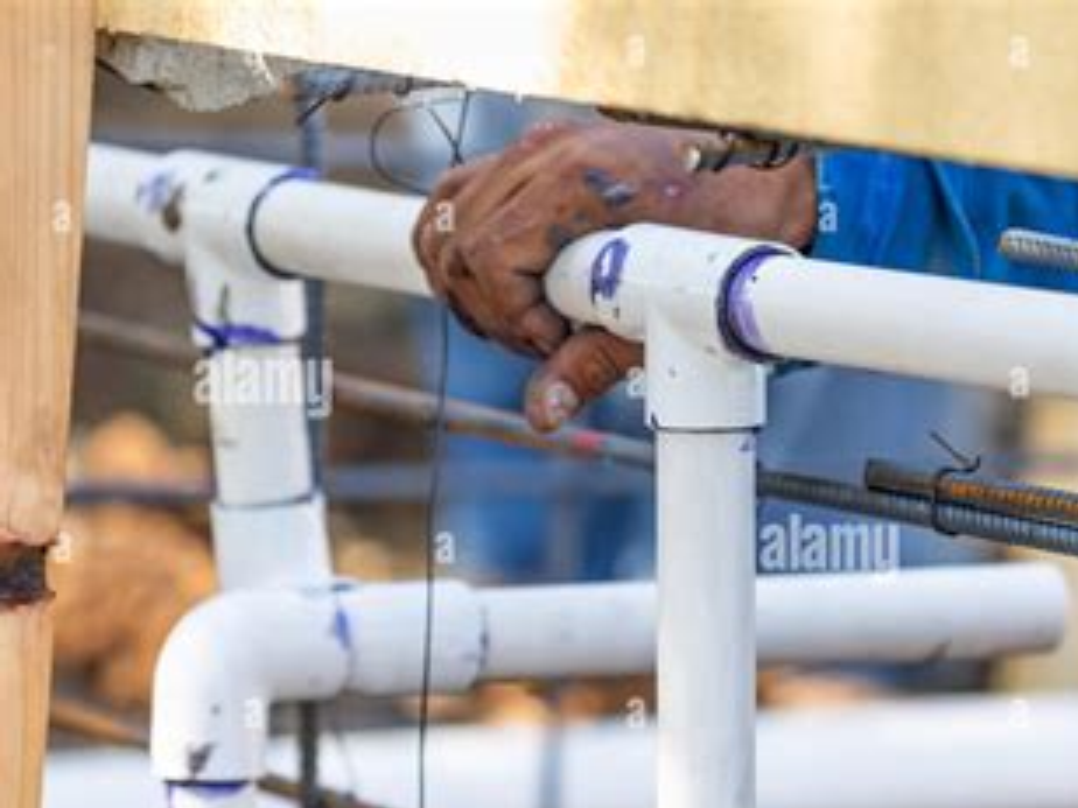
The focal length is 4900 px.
**Whats the length of the pvc pipe joint near (673, 316)
Give it in meters. Answer in a sentence.**
End to end, the pvc pipe joint near (673, 316) spans about 0.09 m.

**Let me know the depth of the pvc pipe joint near (673, 316). Give it in meters. Answer in a sentence.**
The distance from the camera to the pvc pipe joint near (673, 316) comes out to 1.70 m.

